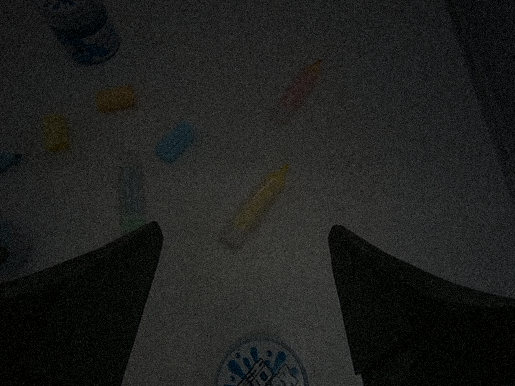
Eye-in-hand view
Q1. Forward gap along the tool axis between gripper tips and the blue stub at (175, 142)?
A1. About 0.171 metres.

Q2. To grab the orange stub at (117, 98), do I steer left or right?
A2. Left.

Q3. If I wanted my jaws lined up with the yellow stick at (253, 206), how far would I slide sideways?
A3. 0.002 metres right.

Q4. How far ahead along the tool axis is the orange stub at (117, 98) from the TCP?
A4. About 0.221 metres.

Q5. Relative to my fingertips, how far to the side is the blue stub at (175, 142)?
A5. 0.081 metres left.

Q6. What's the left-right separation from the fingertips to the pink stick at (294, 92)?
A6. 0.047 metres right.

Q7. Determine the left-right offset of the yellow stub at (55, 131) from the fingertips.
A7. 0.208 metres left.

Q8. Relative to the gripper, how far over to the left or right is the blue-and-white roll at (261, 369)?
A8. 0.009 metres right.

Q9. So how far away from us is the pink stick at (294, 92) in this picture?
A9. About 0.362 metres.

